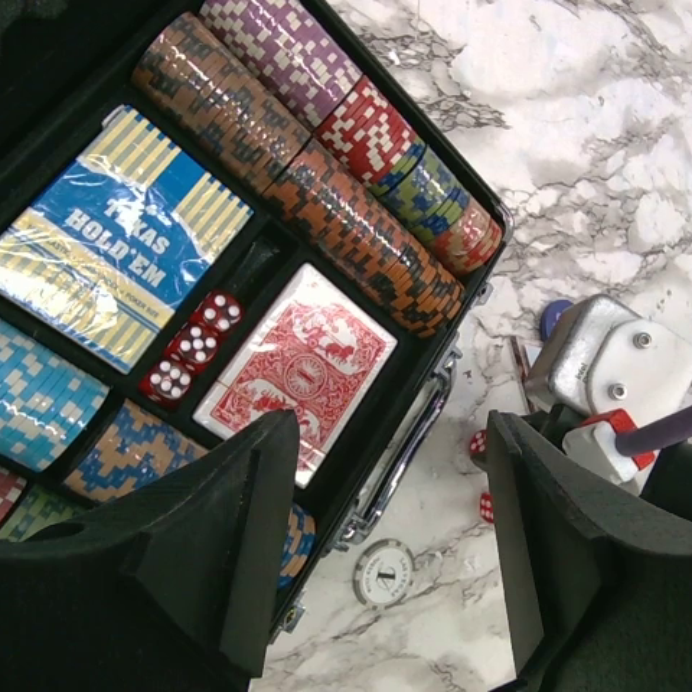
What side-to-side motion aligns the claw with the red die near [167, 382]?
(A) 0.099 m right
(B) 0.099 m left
B
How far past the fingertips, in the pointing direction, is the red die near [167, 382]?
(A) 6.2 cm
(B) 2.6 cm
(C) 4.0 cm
A
